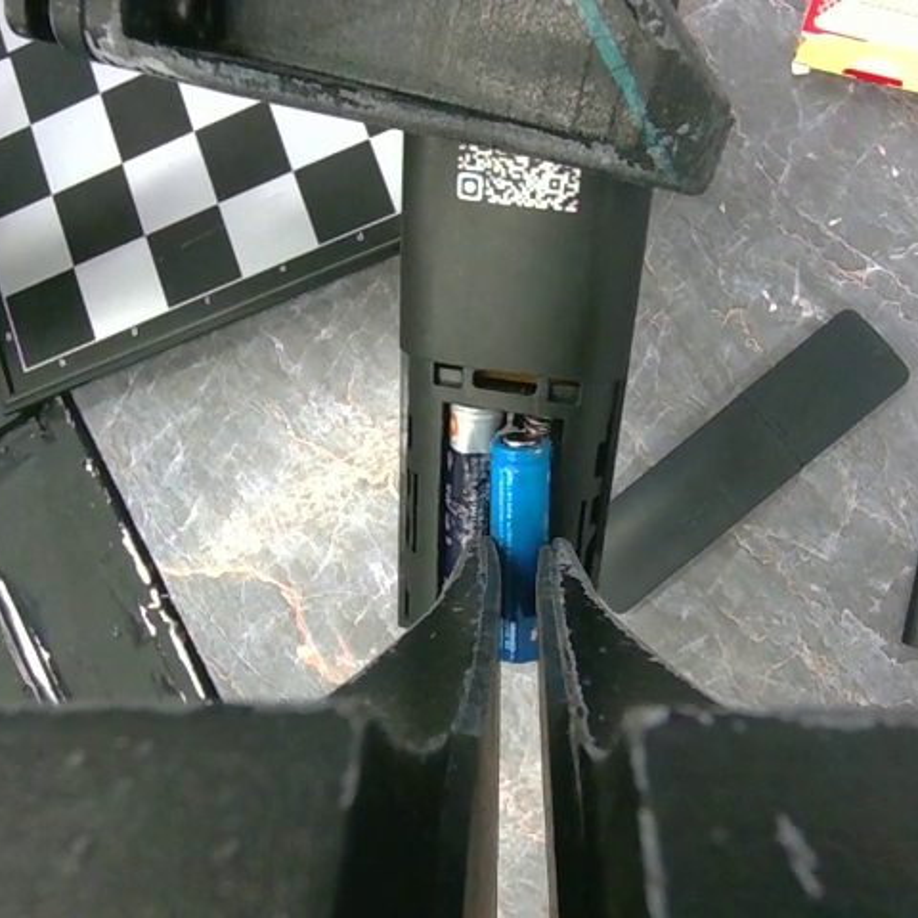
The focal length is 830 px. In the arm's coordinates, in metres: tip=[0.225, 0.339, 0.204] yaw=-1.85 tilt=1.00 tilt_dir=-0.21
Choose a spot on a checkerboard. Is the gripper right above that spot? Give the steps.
Checkerboard: at (173, 201)
Spot straight below the gripper: (580, 552)
Error right in the image: about -0.173 m
Error up in the image: about 0.150 m
Image right, in the arm's axes = (cos(yaw), sin(yaw)) = (cos(-1.85), sin(-1.85)) = (-0.276, -0.961)
Image up, in the arm's axes = (-sin(yaw), cos(yaw)) = (0.961, -0.276)
Move = error right * image right + error up * image up = -0.173 * (-0.276, -0.961) + 0.150 * (0.961, -0.276) = (0.192, 0.125) m
Target = tip + move = (0.225, 0.339) + (0.192, 0.125) = (0.417, 0.464) m
Distance to move = sqrt(0.192^2 + 0.125^2) = 0.229 m
Lined up (within 0.02 m)? 0.229 >= 0.02, so no
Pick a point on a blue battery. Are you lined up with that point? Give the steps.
Blue battery: at (521, 450)
Spot straight below the gripper: (580, 552)
Error right in the image: about 0.002 m
Error up in the image: about 0.017 m
Image right, in the arm's axes = (cos(yaw), sin(yaw)) = (cos(-1.85), sin(-1.85)) = (-0.276, -0.961)
Image up, in the arm's axes = (-sin(yaw), cos(yaw)) = (0.961, -0.276)
Move = error right * image right + error up * image up = 0.002 * (-0.276, -0.961) + 0.017 * (0.961, -0.276) = (0.016, -0.007) m
Target = tip + move = (0.225, 0.339) + (0.016, -0.007) = (0.241, 0.332) m
Distance to move = sqrt(0.016^2 + (-0.007)^2) = 0.017 m
Lined up (within 0.02 m)? 0.017 < 0.02, so yes
